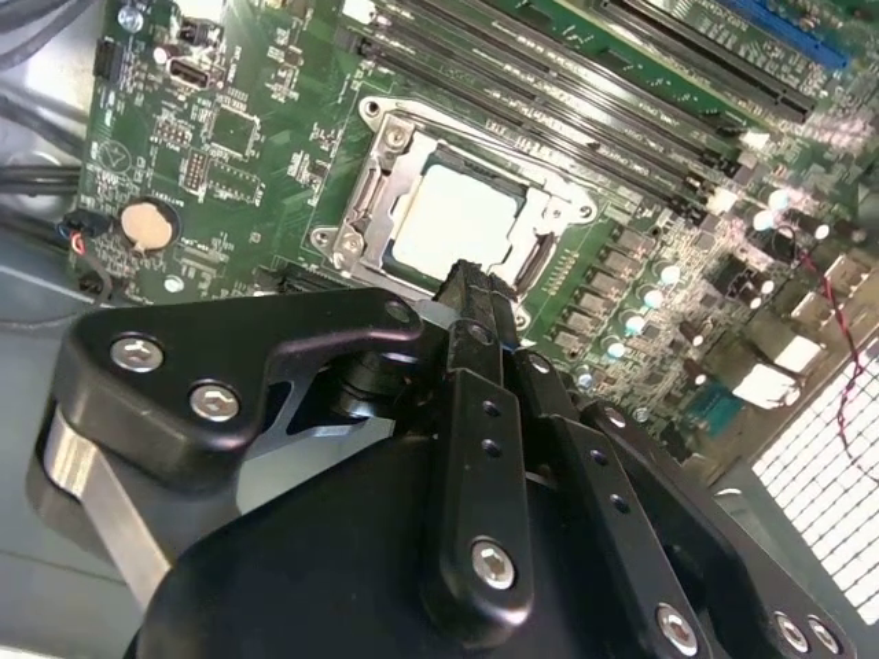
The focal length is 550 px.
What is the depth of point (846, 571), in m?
0.19
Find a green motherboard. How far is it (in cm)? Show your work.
Pixel: (629, 157)
Opposite edges: (102, 216), (863, 216)
Size in pixels = 863 - 102 = 761 px
Actual size: about 31.5 cm
Depth = focal length * actual size / size in pixels = 550 * 31.5 / 761 = 22.8 cm
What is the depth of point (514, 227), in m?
0.22
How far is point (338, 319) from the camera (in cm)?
9.8
